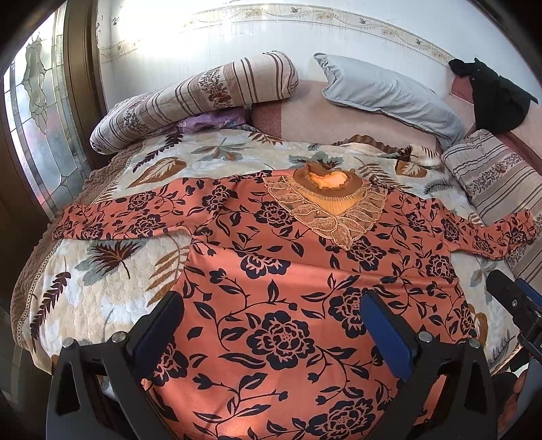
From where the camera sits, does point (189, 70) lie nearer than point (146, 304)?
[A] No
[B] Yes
[A] No
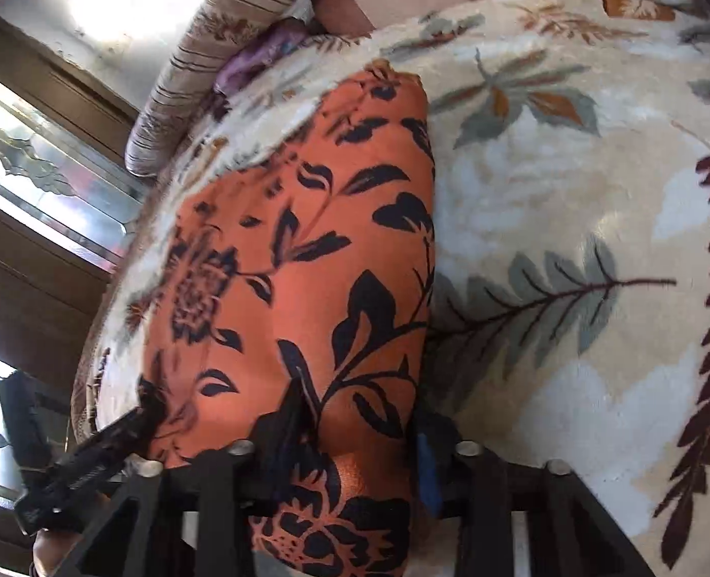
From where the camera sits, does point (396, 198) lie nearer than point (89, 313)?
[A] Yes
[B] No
[A] Yes
